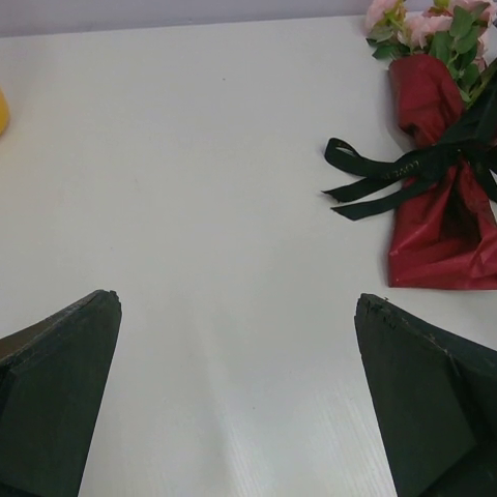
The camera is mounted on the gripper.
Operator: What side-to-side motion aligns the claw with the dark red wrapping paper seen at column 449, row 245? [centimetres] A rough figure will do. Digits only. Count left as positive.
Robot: -24
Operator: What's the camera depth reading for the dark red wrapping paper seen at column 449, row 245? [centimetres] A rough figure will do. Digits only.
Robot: 46
